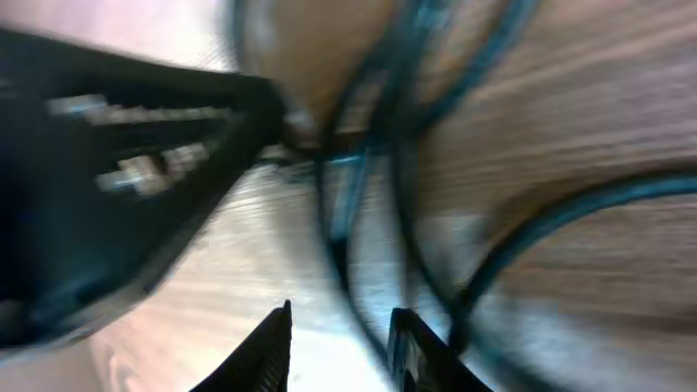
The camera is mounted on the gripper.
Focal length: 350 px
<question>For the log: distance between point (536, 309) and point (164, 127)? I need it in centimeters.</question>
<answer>The distance is about 11.6 cm.</answer>
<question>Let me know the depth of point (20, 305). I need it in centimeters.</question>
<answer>Depth: 6.9 cm.</answer>
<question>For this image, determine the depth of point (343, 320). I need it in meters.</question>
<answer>Somewhere near 0.146 m.</answer>
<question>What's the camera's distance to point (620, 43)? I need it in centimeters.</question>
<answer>The camera is 7.2 cm from point (620, 43).</answer>
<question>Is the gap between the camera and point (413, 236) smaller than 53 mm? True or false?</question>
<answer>false</answer>
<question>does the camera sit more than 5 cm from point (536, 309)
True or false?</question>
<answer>true</answer>
